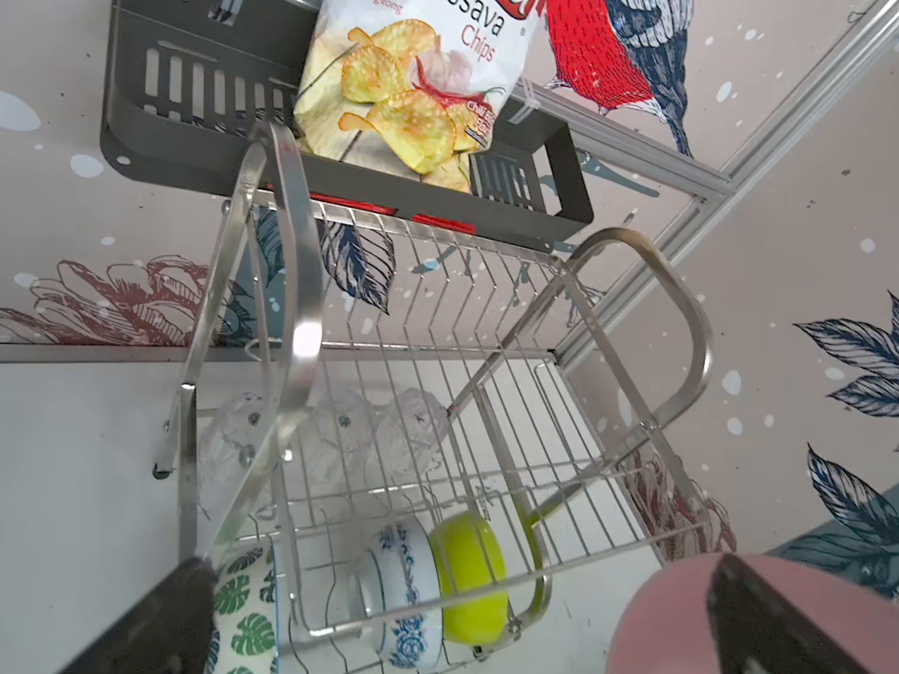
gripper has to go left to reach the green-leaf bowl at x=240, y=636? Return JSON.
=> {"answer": true}
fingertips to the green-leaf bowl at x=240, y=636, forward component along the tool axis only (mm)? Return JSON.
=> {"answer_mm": 143}
